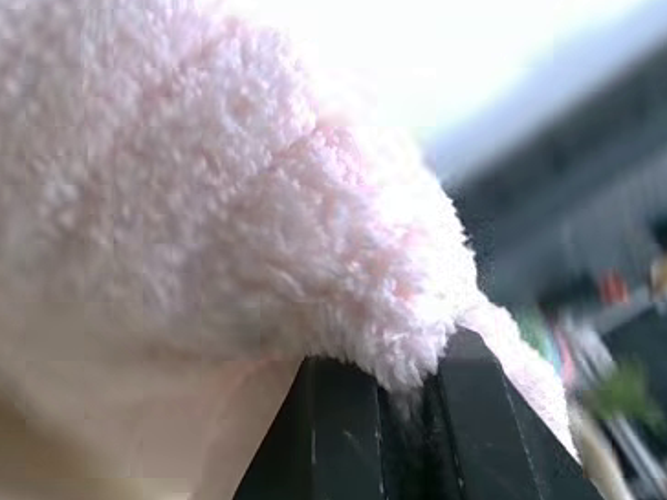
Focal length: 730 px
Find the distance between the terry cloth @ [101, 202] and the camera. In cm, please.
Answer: 7.8cm.
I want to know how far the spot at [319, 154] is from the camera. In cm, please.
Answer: 7.9cm.
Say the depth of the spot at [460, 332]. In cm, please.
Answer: 8.0cm.
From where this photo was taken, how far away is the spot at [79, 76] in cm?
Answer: 7.9cm.
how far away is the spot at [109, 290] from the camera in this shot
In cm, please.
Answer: 8.1cm.
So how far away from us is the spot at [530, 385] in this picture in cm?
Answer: 8.4cm.
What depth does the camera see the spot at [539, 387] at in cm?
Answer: 8.6cm.
